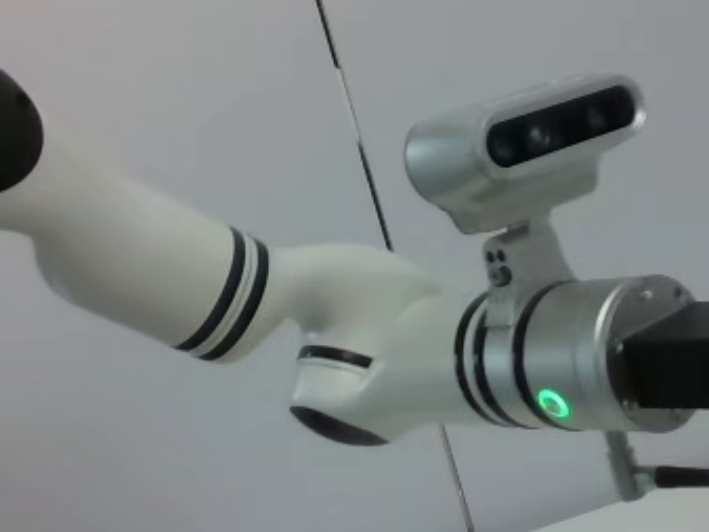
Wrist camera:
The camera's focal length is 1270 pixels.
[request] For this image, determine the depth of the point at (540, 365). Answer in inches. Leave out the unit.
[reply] 20.5
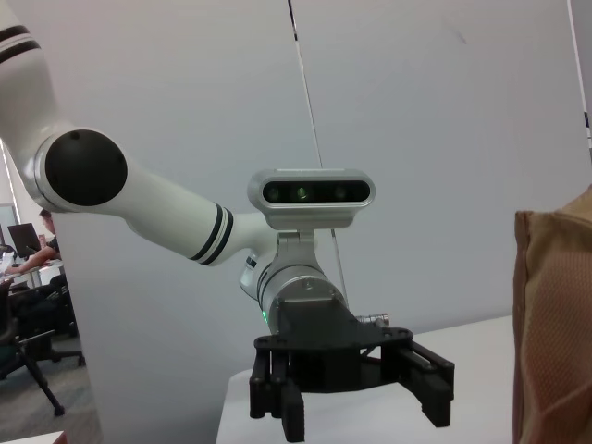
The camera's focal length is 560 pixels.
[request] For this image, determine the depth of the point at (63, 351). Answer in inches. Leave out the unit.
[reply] 164.3
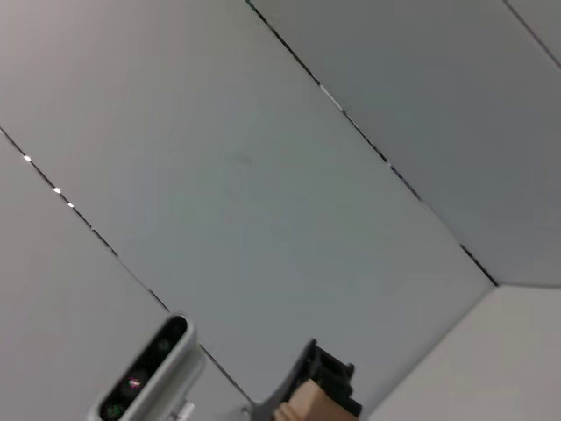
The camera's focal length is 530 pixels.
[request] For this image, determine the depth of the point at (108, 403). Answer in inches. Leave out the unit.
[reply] 12.3
